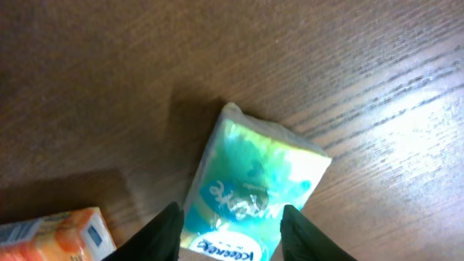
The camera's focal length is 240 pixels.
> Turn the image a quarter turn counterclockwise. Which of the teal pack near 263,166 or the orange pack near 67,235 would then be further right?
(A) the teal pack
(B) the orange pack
B
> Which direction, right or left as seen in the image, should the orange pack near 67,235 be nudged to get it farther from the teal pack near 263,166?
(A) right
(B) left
B
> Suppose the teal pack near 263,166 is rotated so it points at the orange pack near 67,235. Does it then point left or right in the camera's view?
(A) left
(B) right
A
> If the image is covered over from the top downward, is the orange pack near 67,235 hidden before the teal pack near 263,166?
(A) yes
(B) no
B
